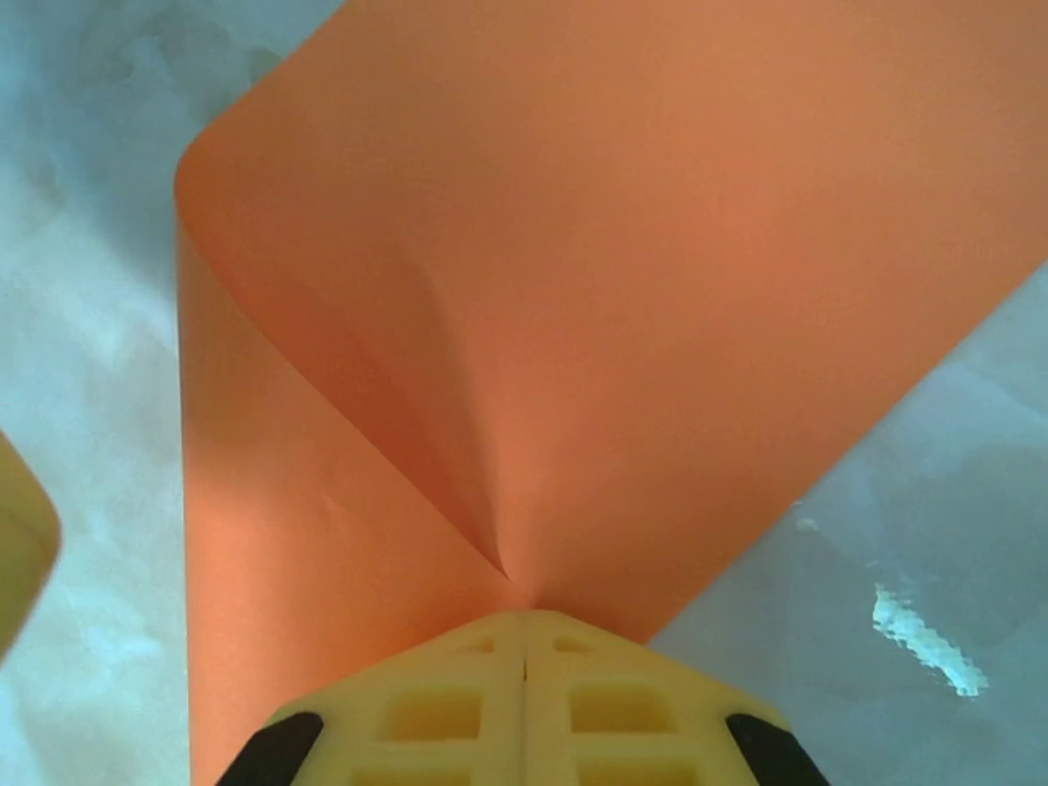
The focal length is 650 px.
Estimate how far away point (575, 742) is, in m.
0.059
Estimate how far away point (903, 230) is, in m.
0.082
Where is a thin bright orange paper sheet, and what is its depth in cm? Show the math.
Location: (554, 285)
Opposite edges: (184, 394), (921, 375)
Apparent span = √((921 - 184)² + (394 - 375)²) = 737 px
Actual span ≈ 10.9 cm
Distance = focal length × actual span / apparent span = 650 × 10.9 / 737 = 9.6 cm
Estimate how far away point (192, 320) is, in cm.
10.4
